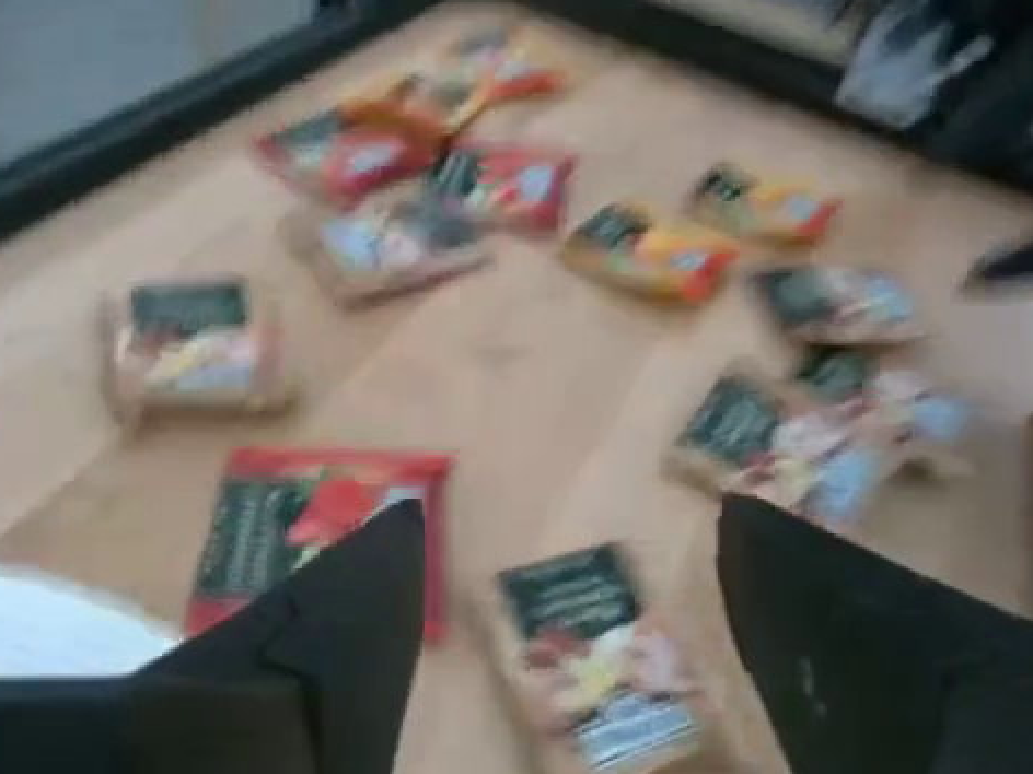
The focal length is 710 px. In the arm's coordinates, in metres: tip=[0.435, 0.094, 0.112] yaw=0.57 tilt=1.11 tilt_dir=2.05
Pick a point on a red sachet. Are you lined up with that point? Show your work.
Red sachet: at (309, 528)
Where the gripper would land if it went straight down: (466, 747)
Offset right in the picture ≈ -0.052 m
Offset up in the picture ≈ 0.061 m
Picture right, in the arm's axes = (cos(yaw), sin(yaw)) = (cos(0.57), sin(0.57)) = (0.842, 0.540)
Picture up, in the arm's axes = (-sin(yaw), cos(yaw)) = (-0.540, 0.842)
Move = offset right × picture right + offset up × picture up = -0.052 × (0.842, 0.540) + 0.061 × (-0.540, 0.842) = (-0.077, 0.023) m
Goal = tip + move = (0.435, 0.094) + (-0.077, 0.023) = (0.358, 0.117) m
Distance to move = √((-0.077)² + 0.023²) = 0.080 m
Lined up (within 0.02 m)? 0.080 ≥ 0.02, so no
